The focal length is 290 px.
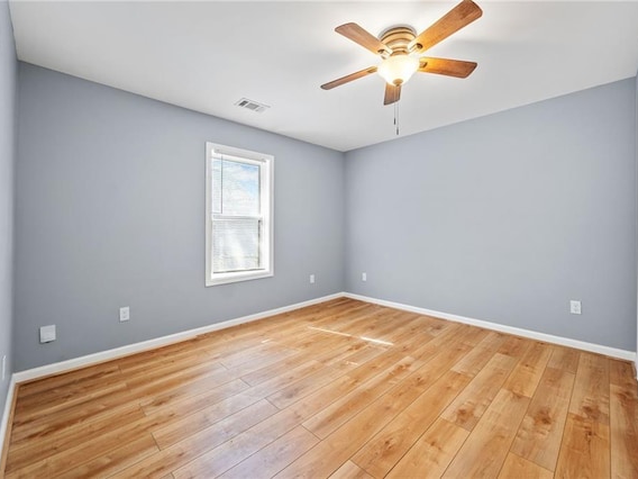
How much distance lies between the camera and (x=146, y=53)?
2226 millimetres

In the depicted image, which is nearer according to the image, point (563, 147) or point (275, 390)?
point (275, 390)

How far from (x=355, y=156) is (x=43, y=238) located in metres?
3.91

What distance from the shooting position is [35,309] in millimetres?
2396

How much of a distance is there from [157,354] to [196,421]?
4.09 feet

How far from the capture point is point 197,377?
7.70 feet

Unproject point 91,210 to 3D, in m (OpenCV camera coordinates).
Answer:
(-2.01, -0.25, 2.64)

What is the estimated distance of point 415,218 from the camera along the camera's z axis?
4.00 m

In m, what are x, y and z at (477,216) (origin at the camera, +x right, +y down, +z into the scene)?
(1.91, -0.27, 3.39)

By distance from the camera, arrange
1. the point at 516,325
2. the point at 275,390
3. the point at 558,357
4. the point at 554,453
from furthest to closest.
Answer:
the point at 516,325 > the point at 558,357 > the point at 275,390 > the point at 554,453

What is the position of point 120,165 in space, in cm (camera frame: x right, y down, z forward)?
(-185, -69, 279)

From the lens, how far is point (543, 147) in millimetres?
2907

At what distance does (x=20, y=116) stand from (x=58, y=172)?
0.45 meters

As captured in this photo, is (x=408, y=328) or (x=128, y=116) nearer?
(x=128, y=116)

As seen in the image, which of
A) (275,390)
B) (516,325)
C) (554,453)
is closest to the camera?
(554,453)

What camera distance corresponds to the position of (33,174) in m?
2.39

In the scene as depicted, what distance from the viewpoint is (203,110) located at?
128 inches

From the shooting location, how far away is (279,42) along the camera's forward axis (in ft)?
6.77

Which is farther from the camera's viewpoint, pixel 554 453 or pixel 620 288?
pixel 620 288

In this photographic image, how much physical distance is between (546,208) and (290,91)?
9.34 ft

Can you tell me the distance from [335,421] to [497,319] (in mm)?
2449

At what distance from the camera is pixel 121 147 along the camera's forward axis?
2.80 meters

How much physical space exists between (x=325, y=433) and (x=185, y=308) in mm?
2170
